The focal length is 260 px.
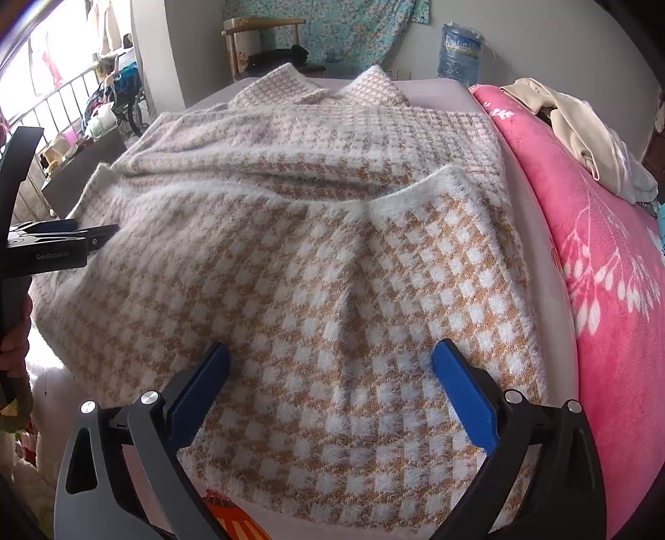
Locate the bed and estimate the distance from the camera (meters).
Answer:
(538, 222), 0.156 meters

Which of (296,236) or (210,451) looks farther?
(296,236)

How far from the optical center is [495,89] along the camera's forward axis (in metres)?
0.360

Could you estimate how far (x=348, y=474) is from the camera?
0.259 ft

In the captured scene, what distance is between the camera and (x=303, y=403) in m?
0.097

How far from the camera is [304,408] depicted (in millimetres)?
95

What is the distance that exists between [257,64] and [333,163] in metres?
1.222

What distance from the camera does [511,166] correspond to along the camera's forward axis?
20.0cm

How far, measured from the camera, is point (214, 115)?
244mm

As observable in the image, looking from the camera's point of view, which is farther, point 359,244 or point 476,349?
point 359,244

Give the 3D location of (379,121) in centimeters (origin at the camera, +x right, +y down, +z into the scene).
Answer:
(4.8, -15.0, 21.3)

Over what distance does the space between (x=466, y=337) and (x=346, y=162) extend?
121 mm

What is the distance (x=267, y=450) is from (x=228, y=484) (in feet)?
0.078

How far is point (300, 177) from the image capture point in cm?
15.9

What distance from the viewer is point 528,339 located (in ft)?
0.279

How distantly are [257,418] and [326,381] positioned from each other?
3.4 cm

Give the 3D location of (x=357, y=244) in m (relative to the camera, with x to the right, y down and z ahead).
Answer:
(0.015, -0.017, 0.139)

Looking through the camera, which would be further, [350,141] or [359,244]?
[350,141]
